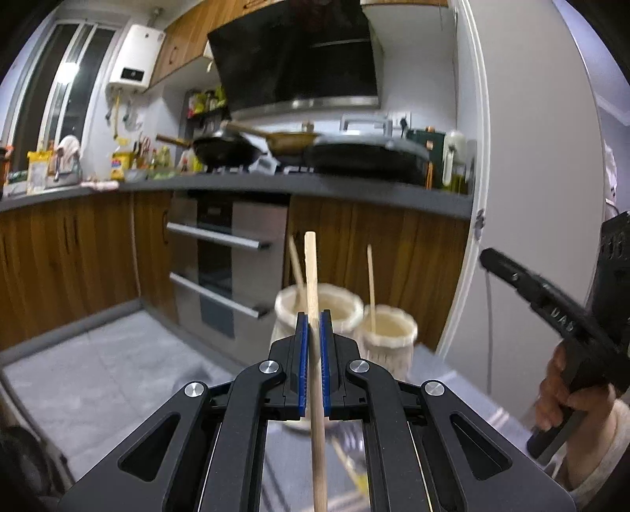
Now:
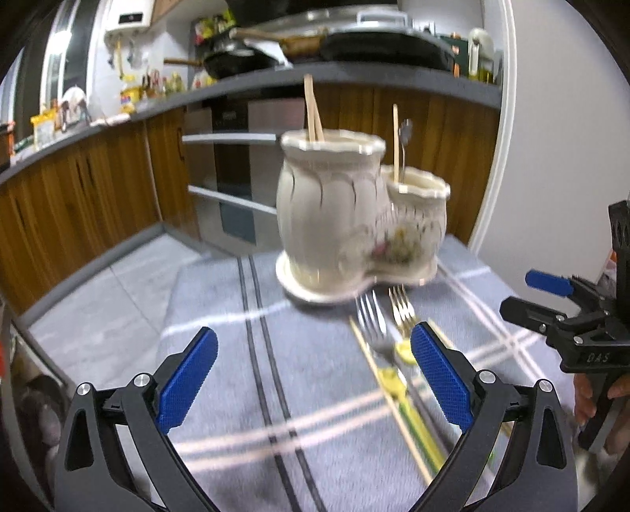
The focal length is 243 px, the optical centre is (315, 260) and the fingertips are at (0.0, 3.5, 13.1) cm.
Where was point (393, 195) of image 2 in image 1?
[368, 345]
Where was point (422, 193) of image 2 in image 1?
[392, 344]
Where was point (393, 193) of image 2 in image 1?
[368, 344]
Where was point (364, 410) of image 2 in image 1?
[348, 505]
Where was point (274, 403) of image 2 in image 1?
[275, 502]
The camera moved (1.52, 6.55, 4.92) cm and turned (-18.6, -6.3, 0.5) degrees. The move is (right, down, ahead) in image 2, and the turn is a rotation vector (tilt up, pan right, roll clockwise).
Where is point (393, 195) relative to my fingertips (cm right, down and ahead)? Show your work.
Same point in image 1: (368, 345)
Lens distortion: too large to triangulate
Estimated depth ≈ 19.8 cm
Right of the camera ≈ 6.8 cm
Down from the camera ≈ -5.6 cm
From the fingertips = (right, down, depth) − fingertips = (6.8, -5.6, 19.8) − (0.0, 3.5, 13.1) = (6.8, -9.1, 6.7) cm
Is that point where the fingertips would close? no
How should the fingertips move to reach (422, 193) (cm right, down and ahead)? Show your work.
Same point in image 1: (392, 344)
Lens distortion: too large to triangulate
Estimated depth ≈ 18.9 cm
Right of the camera ≈ 9.2 cm
Down from the camera ≈ -5.7 cm
From the fingertips = (right, down, depth) − fingertips = (9.2, -5.7, 18.9) − (0.0, 3.5, 13.1) = (9.2, -9.2, 5.8) cm
Is that point where the fingertips would close? no
